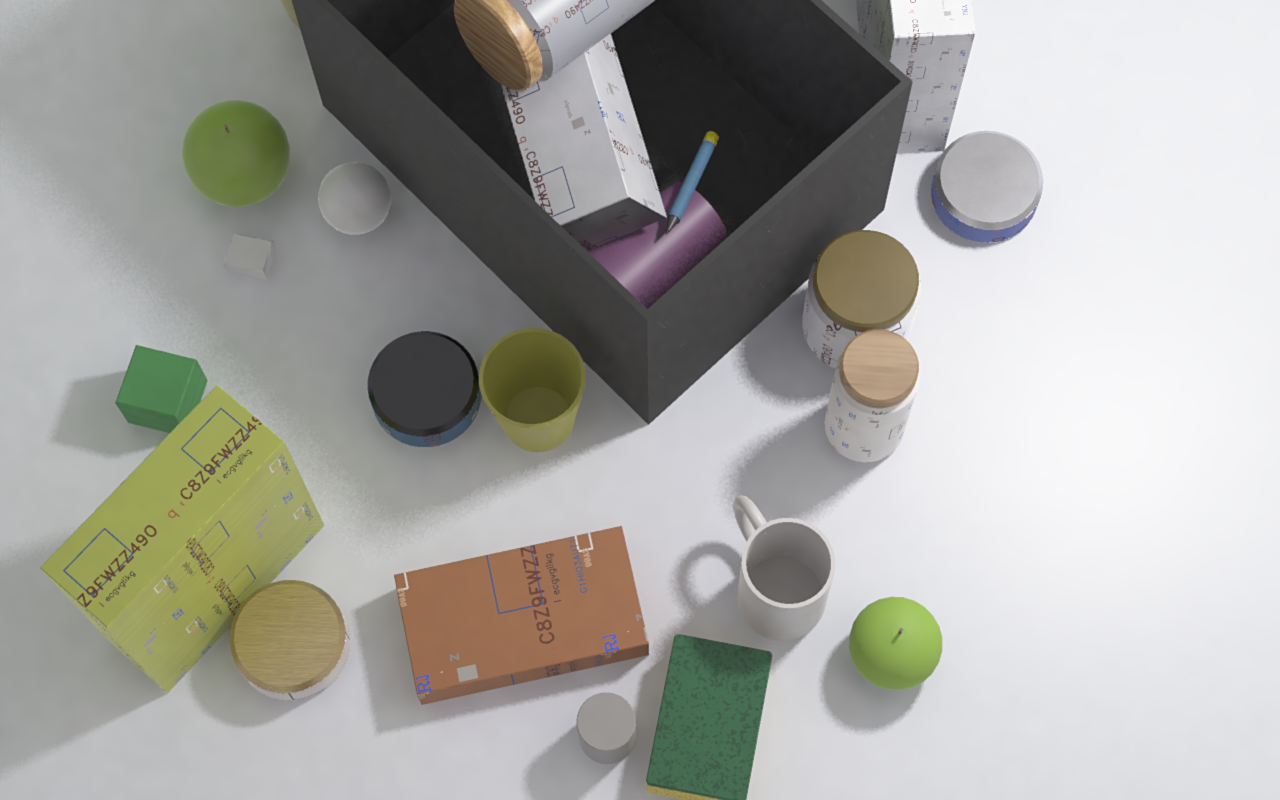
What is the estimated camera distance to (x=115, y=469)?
1780mm

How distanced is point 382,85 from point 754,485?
1.346ft

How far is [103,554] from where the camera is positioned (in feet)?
5.08

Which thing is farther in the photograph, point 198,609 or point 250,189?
point 250,189

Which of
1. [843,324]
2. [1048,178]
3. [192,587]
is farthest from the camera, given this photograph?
[1048,178]

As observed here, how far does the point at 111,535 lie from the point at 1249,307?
2.905ft

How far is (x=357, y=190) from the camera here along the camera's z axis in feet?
5.89

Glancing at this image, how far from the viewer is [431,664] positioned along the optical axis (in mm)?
1690

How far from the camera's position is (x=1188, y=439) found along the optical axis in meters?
1.78

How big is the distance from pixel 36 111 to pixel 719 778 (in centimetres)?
77.5

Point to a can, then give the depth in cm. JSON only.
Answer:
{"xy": [986, 186], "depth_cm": 181.6}

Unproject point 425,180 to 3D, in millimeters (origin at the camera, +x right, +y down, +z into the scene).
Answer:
(-165, -169, 1792)

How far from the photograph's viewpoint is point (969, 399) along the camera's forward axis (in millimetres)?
1794

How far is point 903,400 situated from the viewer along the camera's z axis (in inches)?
65.49

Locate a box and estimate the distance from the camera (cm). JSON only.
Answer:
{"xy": [188, 538], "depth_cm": 155.1}

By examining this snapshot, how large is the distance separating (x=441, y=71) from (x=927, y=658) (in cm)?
62.2

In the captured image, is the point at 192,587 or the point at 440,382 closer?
the point at 192,587

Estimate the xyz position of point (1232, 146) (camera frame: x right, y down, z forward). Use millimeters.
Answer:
(475, -203, 1864)

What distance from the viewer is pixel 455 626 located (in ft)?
5.58
